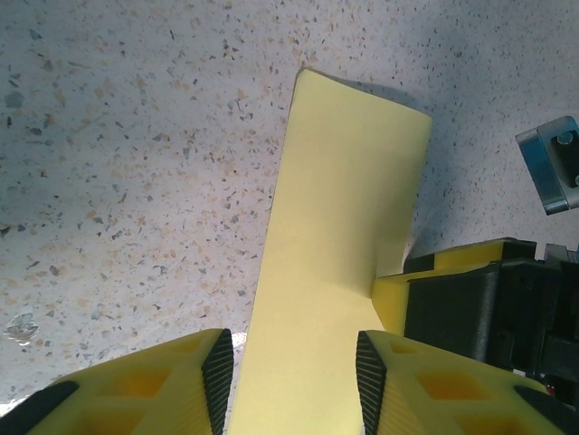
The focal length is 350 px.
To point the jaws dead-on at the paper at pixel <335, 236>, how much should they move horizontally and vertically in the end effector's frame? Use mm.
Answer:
You'd move 22mm right and 23mm down.
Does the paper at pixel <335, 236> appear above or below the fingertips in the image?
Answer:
In the image, the paper at pixel <335, 236> is above the fingertips.
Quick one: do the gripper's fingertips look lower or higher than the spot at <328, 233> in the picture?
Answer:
In the picture, the gripper's fingertips appear lower than the spot at <328, 233>.
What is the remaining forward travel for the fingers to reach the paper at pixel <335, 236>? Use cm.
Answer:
9.8cm.
